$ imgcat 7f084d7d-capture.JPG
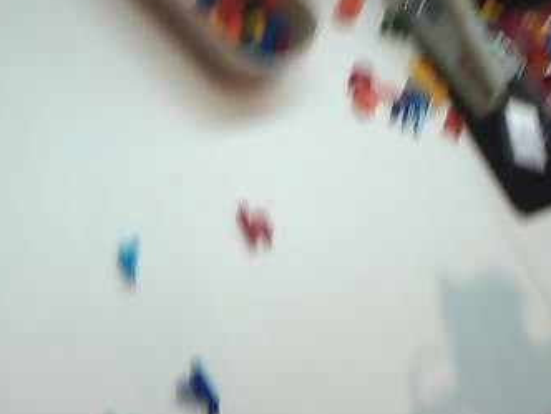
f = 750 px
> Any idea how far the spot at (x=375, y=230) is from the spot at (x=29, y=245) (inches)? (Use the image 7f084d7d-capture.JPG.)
11.0 inches
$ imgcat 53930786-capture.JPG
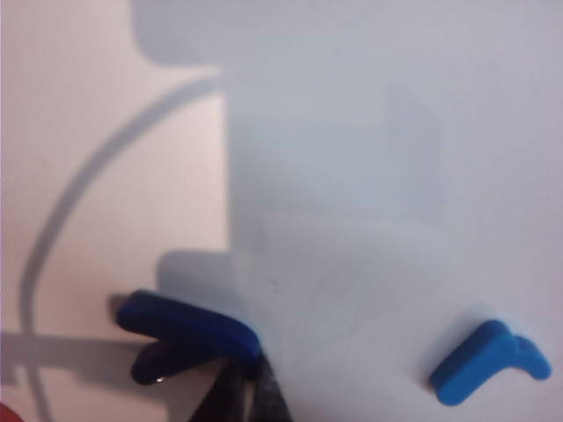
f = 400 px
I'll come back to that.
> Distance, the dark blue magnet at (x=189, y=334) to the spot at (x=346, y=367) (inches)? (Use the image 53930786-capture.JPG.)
1.5 inches
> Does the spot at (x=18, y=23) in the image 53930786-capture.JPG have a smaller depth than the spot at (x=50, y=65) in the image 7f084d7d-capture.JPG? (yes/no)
yes
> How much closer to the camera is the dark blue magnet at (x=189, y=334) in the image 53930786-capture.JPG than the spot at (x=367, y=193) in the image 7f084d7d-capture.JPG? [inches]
21.8 inches
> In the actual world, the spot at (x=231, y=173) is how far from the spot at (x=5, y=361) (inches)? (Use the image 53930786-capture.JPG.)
3.3 inches
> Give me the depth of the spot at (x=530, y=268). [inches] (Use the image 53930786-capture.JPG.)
3.4 inches
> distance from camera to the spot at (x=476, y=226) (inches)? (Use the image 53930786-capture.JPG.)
3.4 inches
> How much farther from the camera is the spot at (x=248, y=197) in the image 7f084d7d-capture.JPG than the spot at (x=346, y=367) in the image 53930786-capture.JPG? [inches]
19.2 inches
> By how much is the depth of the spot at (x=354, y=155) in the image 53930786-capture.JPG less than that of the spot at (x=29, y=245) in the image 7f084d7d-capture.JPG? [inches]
16.1 inches
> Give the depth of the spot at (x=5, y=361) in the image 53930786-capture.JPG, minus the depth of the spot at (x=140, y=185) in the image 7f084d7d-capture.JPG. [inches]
-17.4 inches
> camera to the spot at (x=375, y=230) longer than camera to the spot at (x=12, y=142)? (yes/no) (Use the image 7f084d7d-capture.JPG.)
yes
